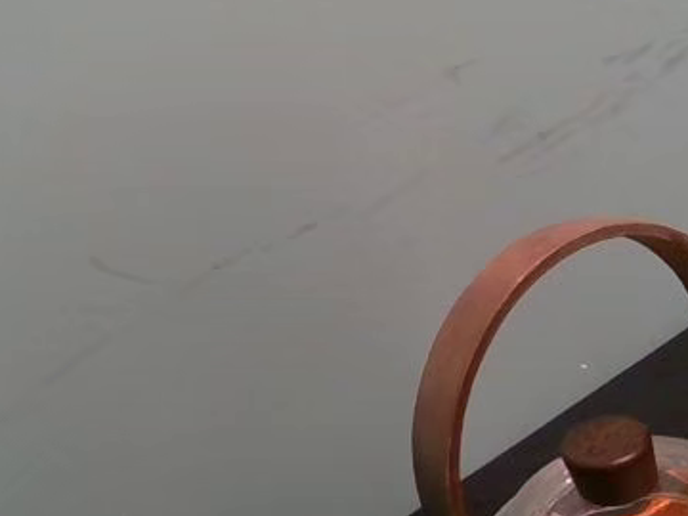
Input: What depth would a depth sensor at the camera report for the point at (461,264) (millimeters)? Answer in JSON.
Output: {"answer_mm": 446}
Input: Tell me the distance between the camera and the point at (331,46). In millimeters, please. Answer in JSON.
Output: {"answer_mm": 399}
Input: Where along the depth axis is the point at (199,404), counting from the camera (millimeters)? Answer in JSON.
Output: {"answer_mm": 421}
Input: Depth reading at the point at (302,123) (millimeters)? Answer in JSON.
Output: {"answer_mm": 403}
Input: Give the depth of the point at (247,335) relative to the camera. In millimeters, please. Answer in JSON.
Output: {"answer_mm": 419}
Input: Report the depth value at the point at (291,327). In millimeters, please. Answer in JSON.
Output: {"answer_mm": 424}
